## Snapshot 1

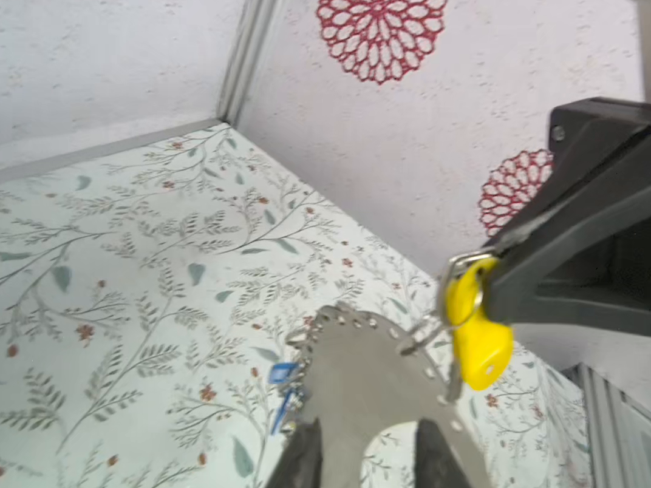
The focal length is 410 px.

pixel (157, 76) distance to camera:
60.2 cm
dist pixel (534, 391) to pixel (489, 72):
42.9 cm
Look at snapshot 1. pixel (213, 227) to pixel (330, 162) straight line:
28.2 cm
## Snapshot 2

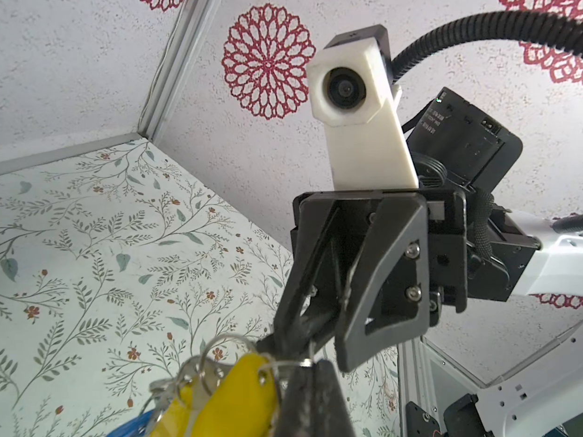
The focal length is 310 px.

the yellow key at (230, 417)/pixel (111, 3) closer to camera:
The yellow key at (230, 417)
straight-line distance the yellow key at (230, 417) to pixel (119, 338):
35.4 cm
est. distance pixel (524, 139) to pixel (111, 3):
75.1 cm
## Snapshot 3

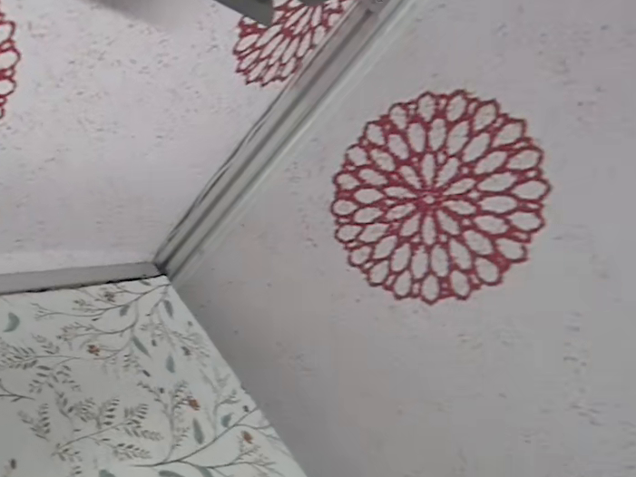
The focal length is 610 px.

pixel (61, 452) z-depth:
46.1 cm
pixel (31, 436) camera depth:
44.8 cm
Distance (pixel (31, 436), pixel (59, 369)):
8.4 cm
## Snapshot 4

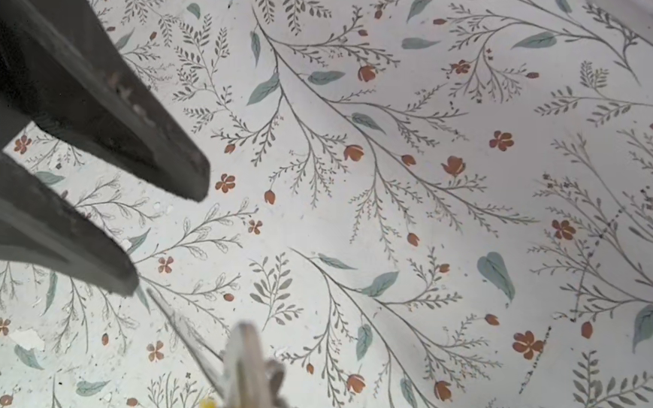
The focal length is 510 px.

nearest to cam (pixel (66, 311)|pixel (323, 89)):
Pixel (66, 311)
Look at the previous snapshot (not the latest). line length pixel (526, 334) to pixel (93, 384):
43.5 cm
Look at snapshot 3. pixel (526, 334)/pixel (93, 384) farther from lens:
Pixel (526, 334)
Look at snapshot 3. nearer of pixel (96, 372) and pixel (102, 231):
Pixel (96, 372)
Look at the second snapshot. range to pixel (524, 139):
56.4 cm
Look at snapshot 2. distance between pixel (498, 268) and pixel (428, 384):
51.6 cm
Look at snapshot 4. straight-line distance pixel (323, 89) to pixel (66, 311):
27.4 cm
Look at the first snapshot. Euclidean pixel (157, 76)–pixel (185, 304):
34.4 cm
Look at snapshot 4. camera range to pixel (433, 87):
43.8 cm
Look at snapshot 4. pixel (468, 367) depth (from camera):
34.7 cm
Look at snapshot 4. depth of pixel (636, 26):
46.0 cm
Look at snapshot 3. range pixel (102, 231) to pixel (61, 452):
29.2 cm
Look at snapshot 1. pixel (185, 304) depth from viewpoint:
43.5 cm
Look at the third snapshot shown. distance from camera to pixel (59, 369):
52.3 cm
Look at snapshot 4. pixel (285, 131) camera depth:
42.6 cm
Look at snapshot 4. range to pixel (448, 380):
34.3 cm
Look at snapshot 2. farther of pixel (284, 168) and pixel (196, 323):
Pixel (284, 168)
